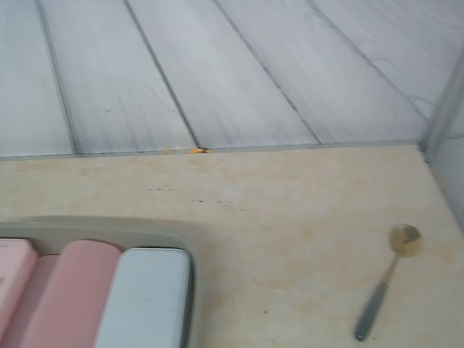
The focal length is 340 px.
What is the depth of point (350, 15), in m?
0.591
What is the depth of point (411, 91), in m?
0.607
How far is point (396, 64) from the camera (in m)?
0.603
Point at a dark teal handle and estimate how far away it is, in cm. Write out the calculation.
Location: (371, 310)
Edges: (358, 340), (383, 281)
Size in pixels = √((383 − 358)² + (340 − 281)²) = 64 px
True size ≈ 8.3 cm
Distance from the camera = focal length × true size / size in pixels = 340 × 8.3 / 64 = 44.1 cm
